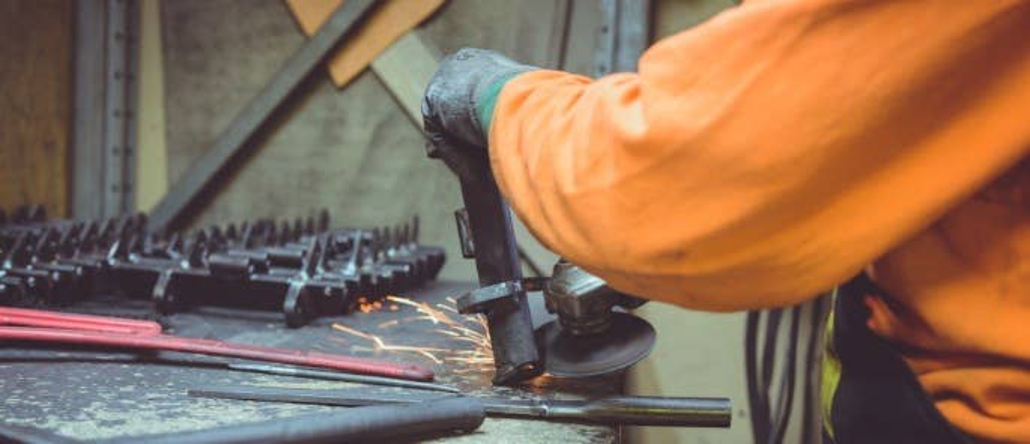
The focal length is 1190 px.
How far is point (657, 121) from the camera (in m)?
0.846
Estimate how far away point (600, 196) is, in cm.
88.2
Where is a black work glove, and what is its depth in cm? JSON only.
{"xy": [465, 107], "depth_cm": 109.1}
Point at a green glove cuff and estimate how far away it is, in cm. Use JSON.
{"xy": [490, 101], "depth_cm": 104.7}
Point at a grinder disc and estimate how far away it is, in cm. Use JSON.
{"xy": [594, 348], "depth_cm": 119.3}
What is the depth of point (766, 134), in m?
0.814
